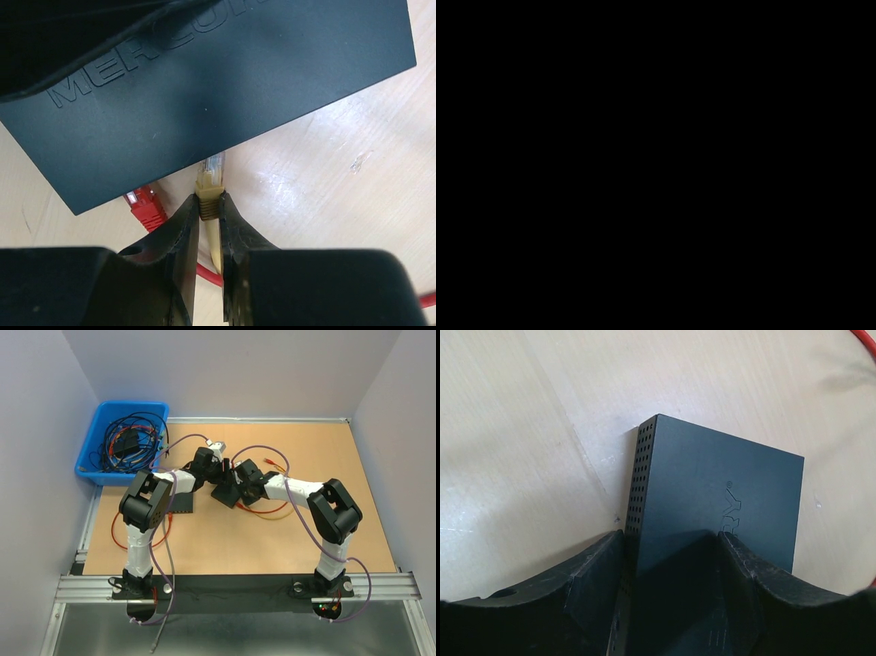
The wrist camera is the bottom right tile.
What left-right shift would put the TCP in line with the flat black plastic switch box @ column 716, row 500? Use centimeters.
2.4 to the right
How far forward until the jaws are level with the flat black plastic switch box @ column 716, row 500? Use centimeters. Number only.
1.3
